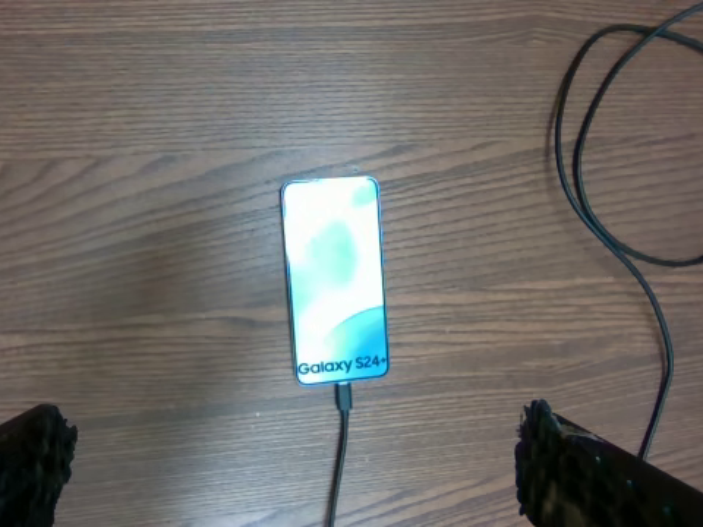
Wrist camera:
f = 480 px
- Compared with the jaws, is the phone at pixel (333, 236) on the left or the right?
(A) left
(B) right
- (B) right
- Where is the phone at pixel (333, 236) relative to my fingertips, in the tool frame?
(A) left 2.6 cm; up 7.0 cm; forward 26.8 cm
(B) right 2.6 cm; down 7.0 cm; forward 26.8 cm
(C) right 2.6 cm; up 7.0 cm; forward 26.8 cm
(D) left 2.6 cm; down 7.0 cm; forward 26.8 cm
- (B) right 2.6 cm; down 7.0 cm; forward 26.8 cm
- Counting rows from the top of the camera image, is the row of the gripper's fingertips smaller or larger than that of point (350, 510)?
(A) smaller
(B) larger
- (A) smaller
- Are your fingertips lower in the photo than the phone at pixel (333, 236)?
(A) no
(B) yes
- (B) yes
